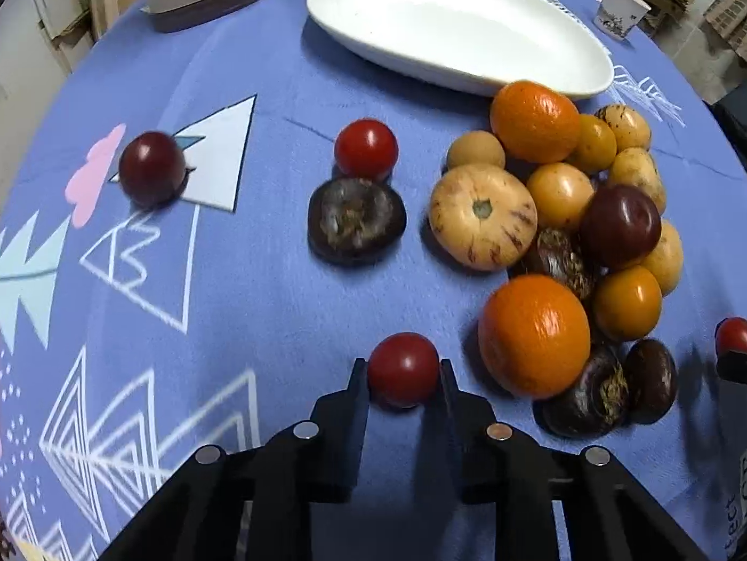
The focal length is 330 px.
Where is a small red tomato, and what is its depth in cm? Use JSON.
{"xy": [403, 369], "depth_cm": 11.1}
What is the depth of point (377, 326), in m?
0.136
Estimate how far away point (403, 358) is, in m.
0.112
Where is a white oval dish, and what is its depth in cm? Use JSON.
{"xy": [456, 24], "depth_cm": 22.2}
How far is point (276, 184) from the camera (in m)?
0.152
